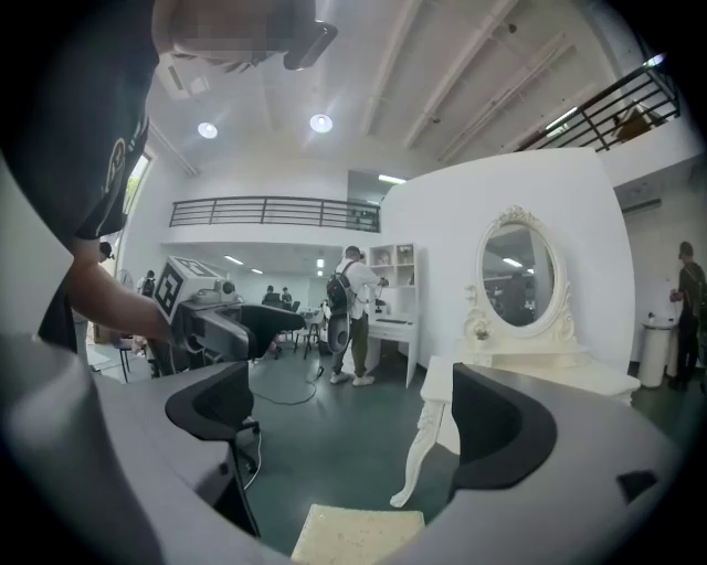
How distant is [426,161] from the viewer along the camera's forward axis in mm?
2905

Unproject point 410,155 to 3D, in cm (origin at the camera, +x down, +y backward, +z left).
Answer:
(-261.7, -285.3, -117.4)

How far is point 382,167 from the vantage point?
281.7 cm

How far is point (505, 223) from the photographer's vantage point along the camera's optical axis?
673 mm

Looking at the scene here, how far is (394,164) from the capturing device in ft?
9.284

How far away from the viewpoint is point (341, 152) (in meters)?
2.736

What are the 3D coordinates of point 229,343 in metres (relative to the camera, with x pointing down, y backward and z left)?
(0.043, -0.097, 0.087)

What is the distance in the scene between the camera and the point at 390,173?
2.817 m

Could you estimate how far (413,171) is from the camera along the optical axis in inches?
113.04

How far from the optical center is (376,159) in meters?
2.797

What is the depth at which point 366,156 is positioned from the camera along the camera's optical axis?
277.6 centimetres
